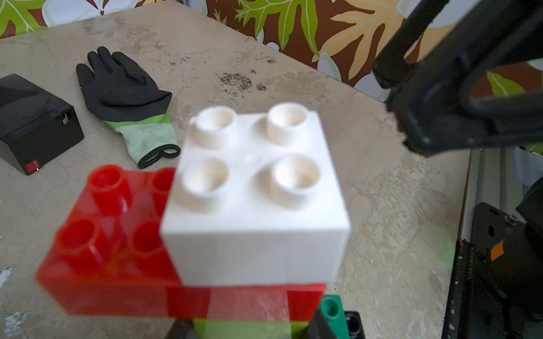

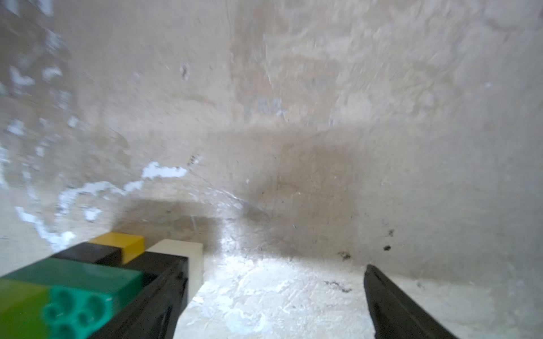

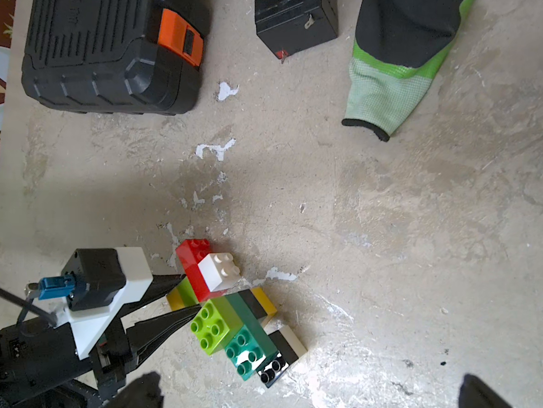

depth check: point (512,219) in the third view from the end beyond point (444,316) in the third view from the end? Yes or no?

yes

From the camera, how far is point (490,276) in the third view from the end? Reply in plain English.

Looks like 29.6 centimeters.

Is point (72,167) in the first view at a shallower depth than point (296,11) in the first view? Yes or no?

yes

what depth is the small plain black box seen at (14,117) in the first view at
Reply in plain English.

It's 25.4 centimeters away.

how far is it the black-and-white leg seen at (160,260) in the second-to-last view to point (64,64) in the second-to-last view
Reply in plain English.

My estimate is 16.1 centimeters.

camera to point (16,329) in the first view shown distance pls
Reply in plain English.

19.2 centimeters.

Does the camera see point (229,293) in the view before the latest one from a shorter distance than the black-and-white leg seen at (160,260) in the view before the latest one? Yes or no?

no

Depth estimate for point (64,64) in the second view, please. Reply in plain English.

About 14.8 centimeters from the camera.

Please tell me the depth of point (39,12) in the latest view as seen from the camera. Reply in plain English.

It's roughly 46.5 centimeters from the lens.

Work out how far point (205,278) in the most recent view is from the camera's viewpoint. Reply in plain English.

The depth is 32.9 centimeters.

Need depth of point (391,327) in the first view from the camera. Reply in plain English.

The depth is 25.8 centimeters.

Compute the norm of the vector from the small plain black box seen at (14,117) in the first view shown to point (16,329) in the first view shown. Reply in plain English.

Close to 18.5 centimeters.

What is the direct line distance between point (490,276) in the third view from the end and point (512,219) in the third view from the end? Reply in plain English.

Roughly 10.6 centimeters in a straight line.

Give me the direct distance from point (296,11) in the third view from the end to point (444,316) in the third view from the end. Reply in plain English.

Roughly 55.9 centimeters.

